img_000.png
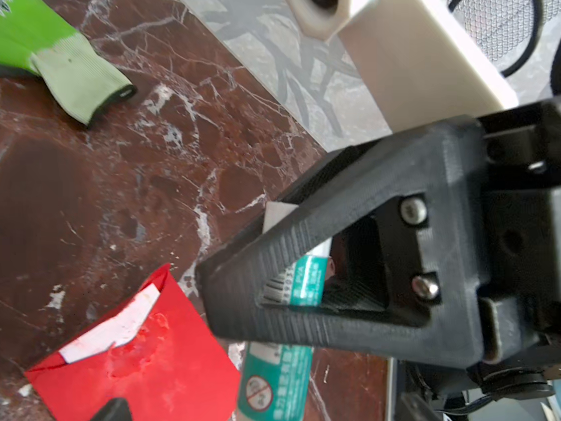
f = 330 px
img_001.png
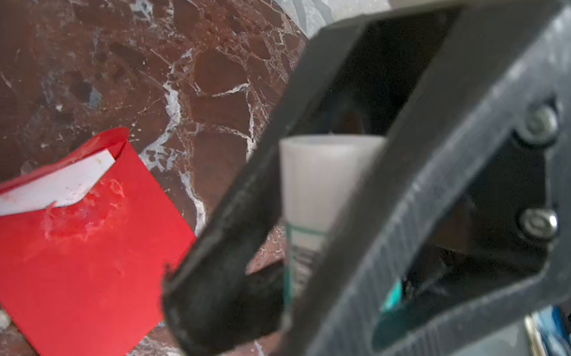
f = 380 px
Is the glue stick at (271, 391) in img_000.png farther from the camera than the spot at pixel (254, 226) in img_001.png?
Yes
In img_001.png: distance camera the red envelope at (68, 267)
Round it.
24 cm
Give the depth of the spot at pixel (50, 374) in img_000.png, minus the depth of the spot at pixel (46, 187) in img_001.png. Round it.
-6 cm
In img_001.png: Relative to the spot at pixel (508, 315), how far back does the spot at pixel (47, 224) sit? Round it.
17 cm
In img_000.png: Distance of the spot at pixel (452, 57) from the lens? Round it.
11 cm
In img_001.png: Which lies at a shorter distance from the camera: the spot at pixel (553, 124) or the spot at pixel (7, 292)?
The spot at pixel (553, 124)
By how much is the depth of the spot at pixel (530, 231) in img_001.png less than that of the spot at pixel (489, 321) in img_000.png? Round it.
2 cm
